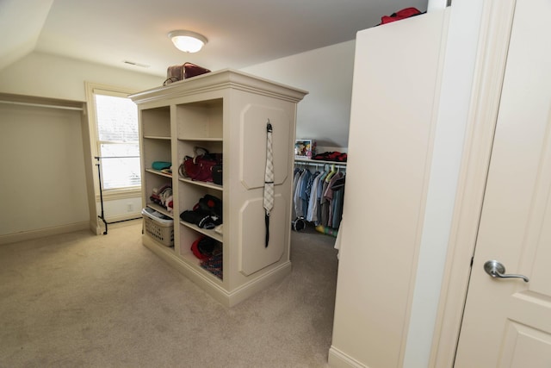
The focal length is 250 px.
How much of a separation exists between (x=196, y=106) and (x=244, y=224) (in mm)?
1395

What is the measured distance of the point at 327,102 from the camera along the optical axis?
333 cm

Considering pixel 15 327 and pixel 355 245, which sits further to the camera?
pixel 15 327

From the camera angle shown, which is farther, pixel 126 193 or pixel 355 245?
pixel 126 193

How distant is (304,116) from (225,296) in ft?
9.10

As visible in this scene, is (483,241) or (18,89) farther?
(18,89)

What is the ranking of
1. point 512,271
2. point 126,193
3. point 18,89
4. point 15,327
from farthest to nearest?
point 126,193 > point 18,89 > point 15,327 > point 512,271

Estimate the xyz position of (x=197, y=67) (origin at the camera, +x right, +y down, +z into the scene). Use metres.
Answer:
(-0.77, -1.15, 2.46)

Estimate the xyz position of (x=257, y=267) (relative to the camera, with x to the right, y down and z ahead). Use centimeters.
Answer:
(-17, 79, 236)

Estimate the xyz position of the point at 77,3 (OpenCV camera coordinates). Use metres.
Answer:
(-1.53, -1.39, 1.91)

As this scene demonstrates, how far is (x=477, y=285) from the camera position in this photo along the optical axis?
109cm

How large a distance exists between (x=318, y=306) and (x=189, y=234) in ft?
5.05

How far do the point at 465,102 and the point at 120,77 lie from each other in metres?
4.26

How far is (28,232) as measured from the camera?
10.9 ft

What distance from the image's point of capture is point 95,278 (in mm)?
2527

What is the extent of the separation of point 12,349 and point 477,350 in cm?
275

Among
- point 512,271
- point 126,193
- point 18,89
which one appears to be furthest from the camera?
point 126,193

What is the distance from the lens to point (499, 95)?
3.19ft

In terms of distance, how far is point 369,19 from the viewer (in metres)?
1.99

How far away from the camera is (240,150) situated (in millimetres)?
1999

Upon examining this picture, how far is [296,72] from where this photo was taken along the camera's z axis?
3.12 metres

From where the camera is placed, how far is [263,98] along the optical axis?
2.09 meters

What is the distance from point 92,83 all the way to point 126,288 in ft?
9.33
